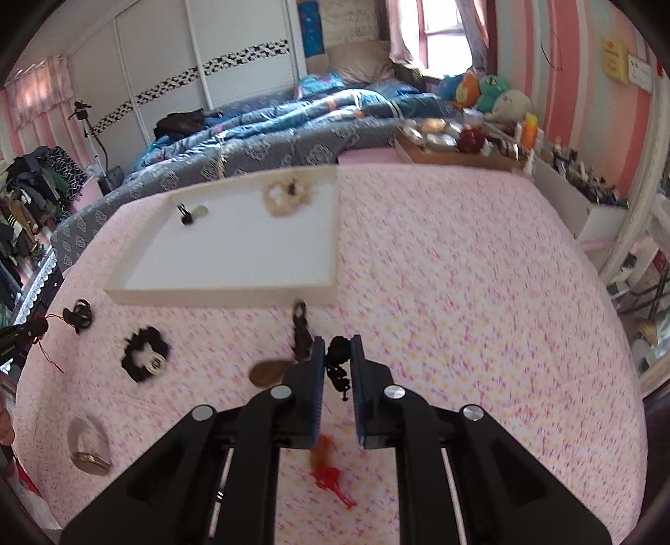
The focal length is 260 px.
Query: the camera and the red charm located at (331, 478) more than 8.3 inches apart? True or false?
Result: False
Query: How far away from the viewer does the tray located at (218, 294) sit, in inches?
Result: About 9.5 inches
Query: Need depth of the black corded charm located at (338, 363) from the camera. Report lengths in inches.
Result: About 4.6 inches
Query: Which lies at a shorter distance from the camera: pixel (272, 112) or pixel (310, 421)?
Result: Pixel (310, 421)
